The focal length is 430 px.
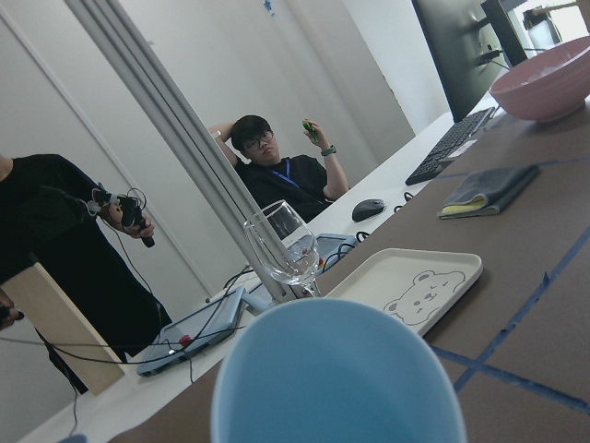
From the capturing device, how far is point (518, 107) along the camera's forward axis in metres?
0.826

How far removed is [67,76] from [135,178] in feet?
2.093

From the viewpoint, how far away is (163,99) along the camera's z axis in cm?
65.1

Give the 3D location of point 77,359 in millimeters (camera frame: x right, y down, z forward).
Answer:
(-580, 361, 1141)

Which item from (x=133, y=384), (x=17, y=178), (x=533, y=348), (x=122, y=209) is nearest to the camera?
(x=533, y=348)

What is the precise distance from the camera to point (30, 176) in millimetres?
1476

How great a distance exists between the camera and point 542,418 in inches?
12.66

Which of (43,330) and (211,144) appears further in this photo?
(43,330)

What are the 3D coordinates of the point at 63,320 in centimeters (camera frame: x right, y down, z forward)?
(-61.4, 25.6, 113.2)

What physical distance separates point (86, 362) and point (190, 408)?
666 millimetres

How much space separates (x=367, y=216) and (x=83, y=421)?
35.76 inches

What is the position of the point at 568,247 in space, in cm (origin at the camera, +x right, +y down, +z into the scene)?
(30.2, 2.6, 47.3)

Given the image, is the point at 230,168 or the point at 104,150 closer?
the point at 230,168

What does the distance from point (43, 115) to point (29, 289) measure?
4.945 ft

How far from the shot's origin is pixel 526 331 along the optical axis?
1.319 ft

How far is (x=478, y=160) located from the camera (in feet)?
2.805

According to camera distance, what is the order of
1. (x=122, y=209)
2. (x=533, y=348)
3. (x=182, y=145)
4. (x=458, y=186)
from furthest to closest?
1. (x=122, y=209)
2. (x=458, y=186)
3. (x=182, y=145)
4. (x=533, y=348)

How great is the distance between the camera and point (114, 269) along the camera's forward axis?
5.290 ft

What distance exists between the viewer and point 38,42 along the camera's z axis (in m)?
2.239

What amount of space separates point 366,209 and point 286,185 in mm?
756

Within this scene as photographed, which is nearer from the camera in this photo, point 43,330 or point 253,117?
point 43,330

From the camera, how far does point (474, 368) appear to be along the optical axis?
0.400 metres

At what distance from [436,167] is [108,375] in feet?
3.531
